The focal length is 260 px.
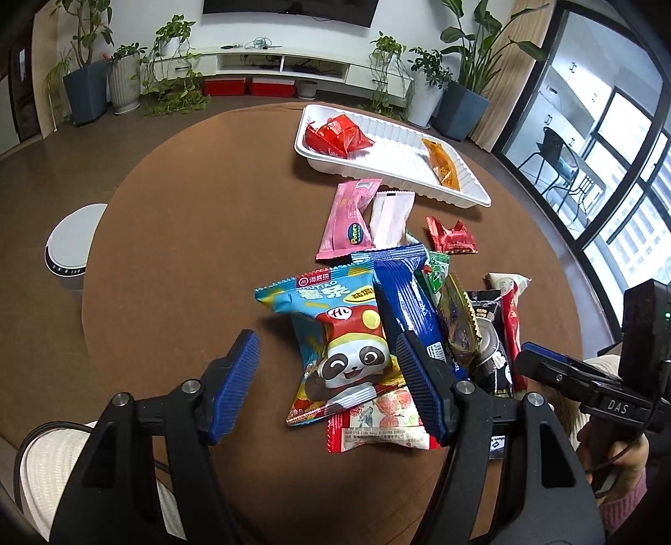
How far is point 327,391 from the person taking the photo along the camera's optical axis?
0.398ft

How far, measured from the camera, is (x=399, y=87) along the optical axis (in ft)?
5.04

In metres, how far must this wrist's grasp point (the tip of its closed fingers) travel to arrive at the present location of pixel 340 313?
0.01

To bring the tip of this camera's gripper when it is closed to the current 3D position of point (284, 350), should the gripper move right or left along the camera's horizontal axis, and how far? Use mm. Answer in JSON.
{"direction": "left", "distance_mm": 26}

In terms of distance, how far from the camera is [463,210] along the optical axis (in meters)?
0.30

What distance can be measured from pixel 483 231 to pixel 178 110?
1858 millimetres

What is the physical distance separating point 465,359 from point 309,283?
0.11 metres

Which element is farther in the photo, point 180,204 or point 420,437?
point 180,204

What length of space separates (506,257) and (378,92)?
1859 millimetres

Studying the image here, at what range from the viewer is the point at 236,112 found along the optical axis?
35.1cm

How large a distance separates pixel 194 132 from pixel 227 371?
1.131 feet

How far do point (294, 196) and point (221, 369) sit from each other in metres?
0.19

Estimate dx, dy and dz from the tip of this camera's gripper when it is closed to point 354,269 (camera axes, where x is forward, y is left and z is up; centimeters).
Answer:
(2.7, -1.7, 3.5)

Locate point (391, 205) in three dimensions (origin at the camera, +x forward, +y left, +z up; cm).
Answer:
(24.7, -6.5, 6.5)

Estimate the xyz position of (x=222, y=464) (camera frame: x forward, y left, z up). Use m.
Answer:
(0.101, 0.056, -0.104)

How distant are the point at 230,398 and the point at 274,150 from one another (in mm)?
289

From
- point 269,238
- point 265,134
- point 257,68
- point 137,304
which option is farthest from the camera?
point 257,68

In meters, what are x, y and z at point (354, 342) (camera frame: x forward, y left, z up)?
(0.122, -0.013, -0.035)

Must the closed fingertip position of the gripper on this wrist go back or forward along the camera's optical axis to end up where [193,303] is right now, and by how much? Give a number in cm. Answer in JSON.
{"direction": "forward", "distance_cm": 2.4}

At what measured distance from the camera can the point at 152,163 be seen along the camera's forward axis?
0.765 ft

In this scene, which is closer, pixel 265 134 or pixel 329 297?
pixel 329 297

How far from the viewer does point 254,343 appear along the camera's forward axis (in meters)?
0.10

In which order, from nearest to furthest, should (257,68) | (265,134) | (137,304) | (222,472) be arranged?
1. (222,472)
2. (137,304)
3. (265,134)
4. (257,68)

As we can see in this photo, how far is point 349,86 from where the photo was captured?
1.66 metres

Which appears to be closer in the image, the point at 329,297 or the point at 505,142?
the point at 329,297

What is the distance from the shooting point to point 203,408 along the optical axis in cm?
6.2

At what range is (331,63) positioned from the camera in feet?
4.89
